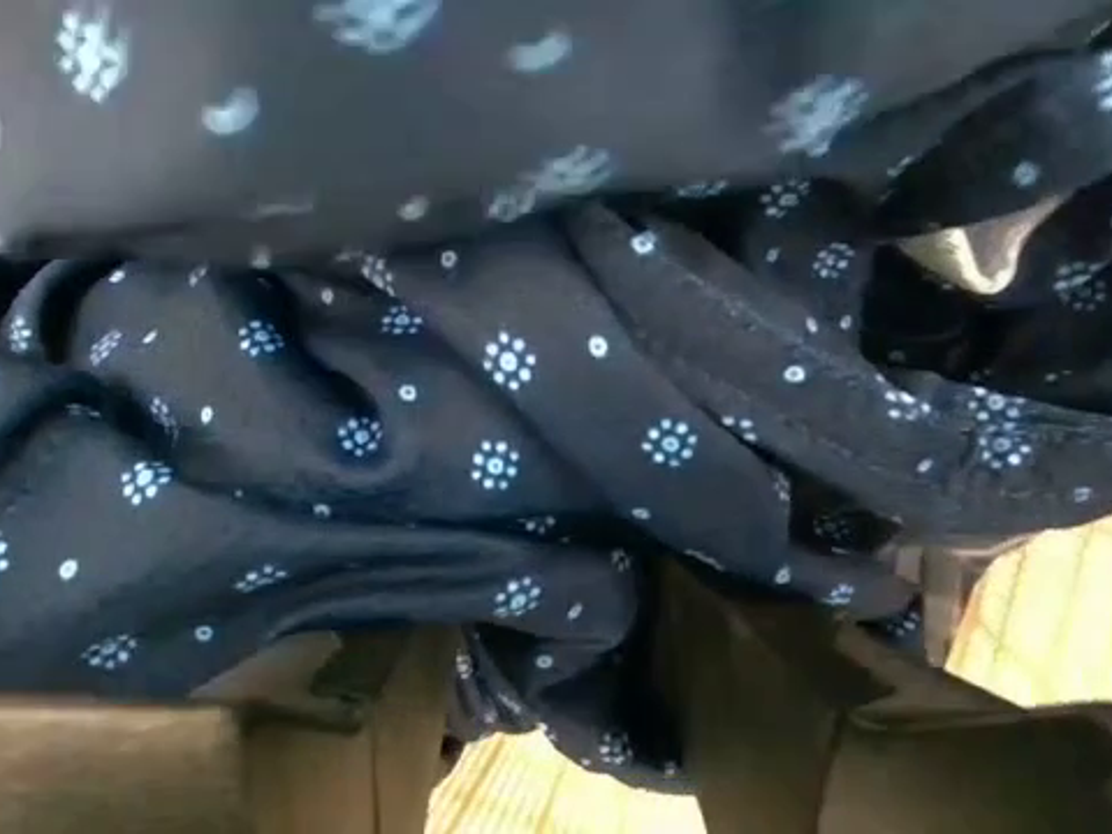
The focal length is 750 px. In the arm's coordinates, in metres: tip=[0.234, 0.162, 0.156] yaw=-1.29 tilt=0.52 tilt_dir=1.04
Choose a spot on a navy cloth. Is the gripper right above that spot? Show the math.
Navy cloth: pixel (527, 464)
Where the gripper would land: (556, 557)
Gap right in the image: about 0.007 m (measured parallel to the ground, though from here the point appears left of the landing spot)
Gap up in the image: about 0.015 m
Image right, in the arm's axes = (cos(yaw), sin(yaw)) = (cos(-1.29), sin(-1.29)) = (0.277, -0.961)
Image up, in the arm's axes = (-sin(yaw), cos(yaw)) = (0.961, 0.277)
Move = gap right * image right + gap up * image up = 0.007 * (0.277, -0.961) + 0.015 * (0.961, 0.277) = (0.016, -0.003) m
Goal = tip + move = (0.234, 0.162) + (0.016, -0.003) = (0.250, 0.159) m
Distance to move = sqrt(0.016^2 + (-0.003)^2) = 0.016 m
Lined up (within 0.02 m)? 0.016 < 0.02, so yes
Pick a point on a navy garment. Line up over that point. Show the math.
Navy garment: pixel (547, 626)
Where the gripper would land: (556, 557)
Gap right in the image: about 0.008 m
Gap up in the image: about -0.002 m
Image right, in the arm's axes = (cos(yaw), sin(yaw)) = (cos(-1.29), sin(-1.29)) = (0.277, -0.961)
Image up, in the arm's axes = (-sin(yaw), cos(yaw)) = (0.961, 0.277)
Move = gap right * image right + gap up * image up = 0.008 * (0.277, -0.961) + (-0.002) * (0.961, 0.277) = (0.000, -0.008) m
Goal = tip + move = (0.234, 0.162) + (0.000, -0.008) = (0.234, 0.154) m
Distance to move = sqrt(0.000^2 + (-0.008)^2) = 0.008 m
Lined up already (within 0.02 m)? 0.008 < 0.02, so yes
